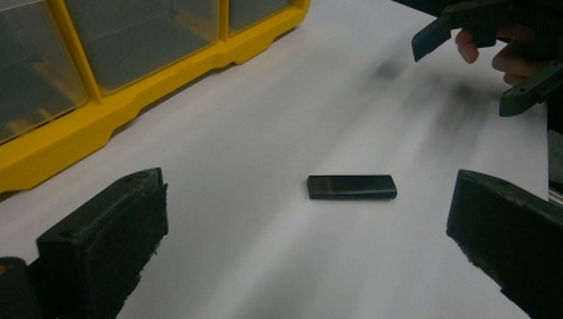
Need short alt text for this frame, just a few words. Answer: Open gripper over small dark stick on pale table
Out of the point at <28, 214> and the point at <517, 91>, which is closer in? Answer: the point at <28, 214>
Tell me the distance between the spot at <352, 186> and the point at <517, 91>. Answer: 12.9cm
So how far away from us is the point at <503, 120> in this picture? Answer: 29.5cm
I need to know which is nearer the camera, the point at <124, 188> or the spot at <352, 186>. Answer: the point at <124, 188>
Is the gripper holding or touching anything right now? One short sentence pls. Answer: No, its jaws are open and not touching anything.
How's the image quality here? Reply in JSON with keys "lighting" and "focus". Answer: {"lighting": "dim, with soft shadows and reflections on the table", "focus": "a bit soft and grainy"}
